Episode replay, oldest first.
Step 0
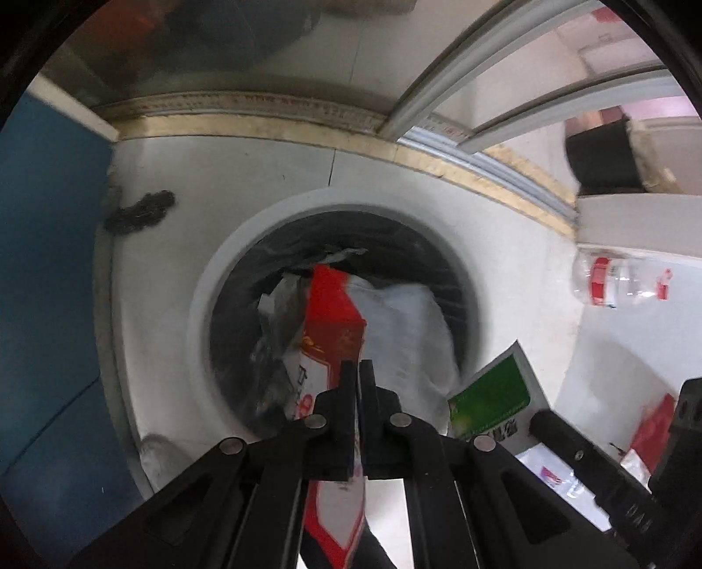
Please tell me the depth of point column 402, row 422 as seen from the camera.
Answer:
Around 7.8 centimeters.
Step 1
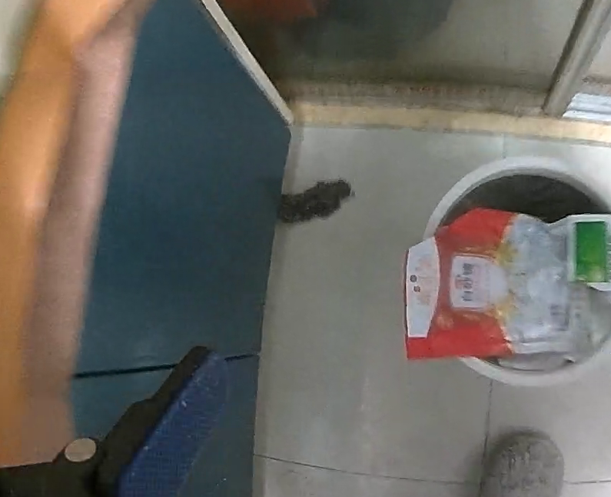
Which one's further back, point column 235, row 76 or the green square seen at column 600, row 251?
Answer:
Point column 235, row 76.
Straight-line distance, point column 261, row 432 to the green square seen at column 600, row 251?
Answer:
Around 60.6 centimeters.
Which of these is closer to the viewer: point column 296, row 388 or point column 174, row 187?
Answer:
Point column 174, row 187.
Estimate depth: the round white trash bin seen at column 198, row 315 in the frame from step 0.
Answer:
Around 17.8 centimeters.
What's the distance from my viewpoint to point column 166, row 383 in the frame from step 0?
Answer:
Around 40.5 centimeters.
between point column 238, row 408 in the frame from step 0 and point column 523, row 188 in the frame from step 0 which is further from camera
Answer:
Point column 523, row 188 in the frame from step 0.
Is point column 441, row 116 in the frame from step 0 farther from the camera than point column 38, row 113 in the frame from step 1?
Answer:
Yes.
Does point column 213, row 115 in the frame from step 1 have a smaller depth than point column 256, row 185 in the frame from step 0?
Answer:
No.
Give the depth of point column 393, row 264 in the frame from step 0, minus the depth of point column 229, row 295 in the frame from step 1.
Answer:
-28.7 centimeters.
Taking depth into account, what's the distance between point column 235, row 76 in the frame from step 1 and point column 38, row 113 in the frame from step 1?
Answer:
Around 33.5 centimeters.
